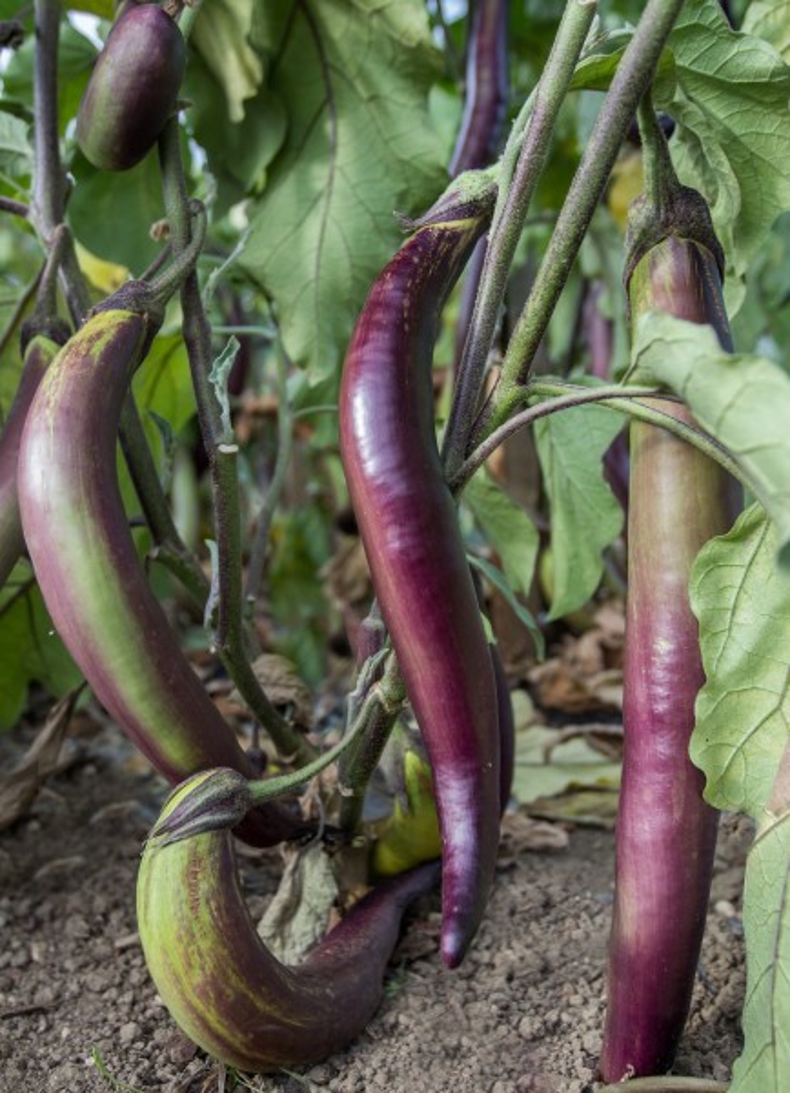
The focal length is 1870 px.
Let me know the depth of the long purple eggplant at <659, 704>. Use centimetres.
=> 61.4 cm
Let me know the depth of point <374, 917>. Use centimetres.
=> 72.4 cm
Let me know the depth of the green leaf at <577, 500>. Use centimetres.
=> 84.0 cm
Let me know the depth of the eggplant calyx at <670, 223>. Use centimetres.
=> 62.1 cm
Let me know the depth of the green stem at <219, 469>. Use centimetres.
=> 64.2 cm
Let me know the depth of the eggplant with green tip at <111, 565>. Use centimetres.
=> 60.4 cm
I'd like the distance from the camera to point <317, 272>. Use centimetres.
=> 85.1 cm
